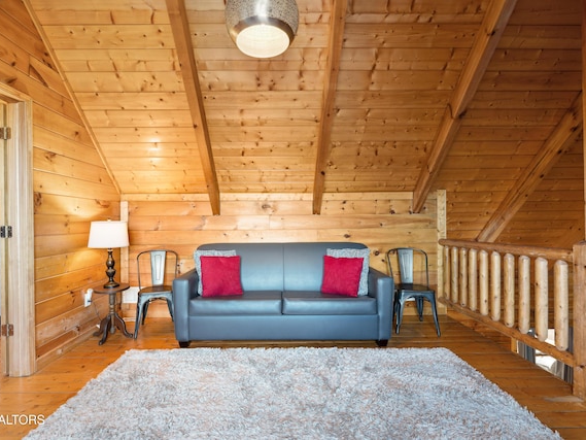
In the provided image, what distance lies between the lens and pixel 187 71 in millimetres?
2588

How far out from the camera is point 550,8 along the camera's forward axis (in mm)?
2538

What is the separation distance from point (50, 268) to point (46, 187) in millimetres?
643

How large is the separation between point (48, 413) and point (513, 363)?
3152mm

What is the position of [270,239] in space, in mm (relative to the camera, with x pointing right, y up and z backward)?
(-269, -229, -3964)

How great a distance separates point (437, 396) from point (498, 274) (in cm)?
146

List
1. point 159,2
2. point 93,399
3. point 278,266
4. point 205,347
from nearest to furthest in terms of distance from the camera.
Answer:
point 93,399, point 159,2, point 205,347, point 278,266

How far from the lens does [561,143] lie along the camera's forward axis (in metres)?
3.35

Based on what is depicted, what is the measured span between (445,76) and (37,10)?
3.16 meters

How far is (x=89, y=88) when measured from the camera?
2863mm

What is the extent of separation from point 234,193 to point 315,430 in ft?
8.96

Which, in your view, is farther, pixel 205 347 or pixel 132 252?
pixel 132 252

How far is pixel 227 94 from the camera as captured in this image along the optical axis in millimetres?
2936

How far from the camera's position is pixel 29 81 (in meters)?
2.41

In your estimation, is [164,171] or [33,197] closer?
[33,197]

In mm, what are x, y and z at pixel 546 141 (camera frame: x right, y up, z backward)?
(2490, 771, -3448)

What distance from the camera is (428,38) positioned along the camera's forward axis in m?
2.64

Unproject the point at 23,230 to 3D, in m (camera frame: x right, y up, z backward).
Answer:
(-1.91, -0.07, -2.34)

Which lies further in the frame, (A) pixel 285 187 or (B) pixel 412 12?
(A) pixel 285 187

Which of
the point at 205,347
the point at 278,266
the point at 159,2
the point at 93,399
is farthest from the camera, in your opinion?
the point at 278,266

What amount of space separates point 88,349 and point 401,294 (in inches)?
113

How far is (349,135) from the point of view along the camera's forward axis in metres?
3.31

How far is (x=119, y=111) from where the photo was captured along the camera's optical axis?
304 centimetres
